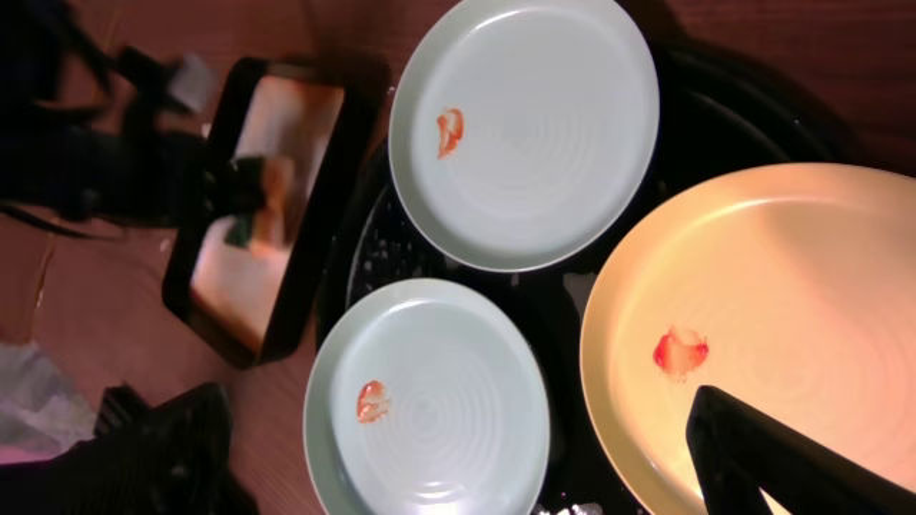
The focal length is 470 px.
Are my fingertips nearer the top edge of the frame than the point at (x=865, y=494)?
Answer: yes
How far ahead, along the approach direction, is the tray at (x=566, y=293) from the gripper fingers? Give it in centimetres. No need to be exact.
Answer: 18 centimetres
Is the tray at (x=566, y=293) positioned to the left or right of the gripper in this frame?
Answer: right
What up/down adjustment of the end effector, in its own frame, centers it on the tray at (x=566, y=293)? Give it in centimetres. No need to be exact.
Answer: 7 centimetres down
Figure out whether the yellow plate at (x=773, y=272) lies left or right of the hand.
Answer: right
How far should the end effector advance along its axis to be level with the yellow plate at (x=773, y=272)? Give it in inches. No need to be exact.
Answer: 5 inches
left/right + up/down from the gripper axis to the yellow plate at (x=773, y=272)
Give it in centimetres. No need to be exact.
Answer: 15 centimetres right, 3 centimetres down
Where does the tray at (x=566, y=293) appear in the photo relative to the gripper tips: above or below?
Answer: above
